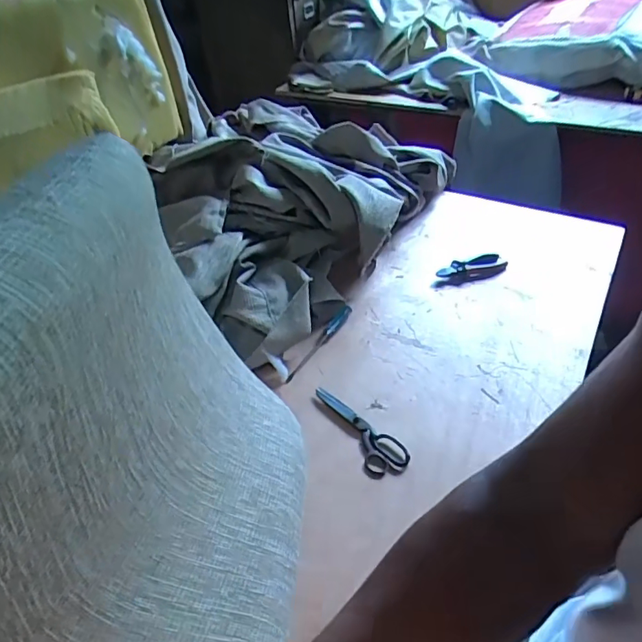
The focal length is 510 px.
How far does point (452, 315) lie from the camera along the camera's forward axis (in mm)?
975

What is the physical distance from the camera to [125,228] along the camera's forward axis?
0.427 meters

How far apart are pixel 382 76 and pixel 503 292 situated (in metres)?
1.104

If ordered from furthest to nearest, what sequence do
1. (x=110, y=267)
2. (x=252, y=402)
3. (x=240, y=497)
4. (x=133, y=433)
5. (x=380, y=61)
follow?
(x=380, y=61) > (x=252, y=402) > (x=240, y=497) > (x=133, y=433) > (x=110, y=267)

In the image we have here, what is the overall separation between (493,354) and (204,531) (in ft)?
1.937

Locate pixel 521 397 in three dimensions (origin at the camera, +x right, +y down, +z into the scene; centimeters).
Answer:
(32.3, 12.3, 82.2)

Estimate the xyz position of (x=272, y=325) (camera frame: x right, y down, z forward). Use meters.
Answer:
(-0.084, 0.008, 0.881)

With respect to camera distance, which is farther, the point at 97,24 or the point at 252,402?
the point at 97,24

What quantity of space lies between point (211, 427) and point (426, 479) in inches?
12.63

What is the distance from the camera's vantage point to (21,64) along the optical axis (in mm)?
1097

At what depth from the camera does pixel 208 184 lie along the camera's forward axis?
1.095 m

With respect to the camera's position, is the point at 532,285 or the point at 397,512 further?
the point at 532,285

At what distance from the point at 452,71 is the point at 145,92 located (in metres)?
1.025

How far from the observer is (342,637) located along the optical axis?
33.0 centimetres

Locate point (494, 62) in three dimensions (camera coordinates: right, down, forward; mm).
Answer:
(540, -806, 1593)

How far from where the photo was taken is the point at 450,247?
3.600 ft

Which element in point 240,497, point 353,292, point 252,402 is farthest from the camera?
point 353,292

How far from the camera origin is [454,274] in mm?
1055

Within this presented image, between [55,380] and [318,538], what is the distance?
1.366 ft

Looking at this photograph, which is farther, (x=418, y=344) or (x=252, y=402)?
(x=418, y=344)

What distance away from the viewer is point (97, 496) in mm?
407

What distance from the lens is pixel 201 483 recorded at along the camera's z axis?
1.731ft

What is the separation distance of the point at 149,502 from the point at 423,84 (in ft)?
5.363
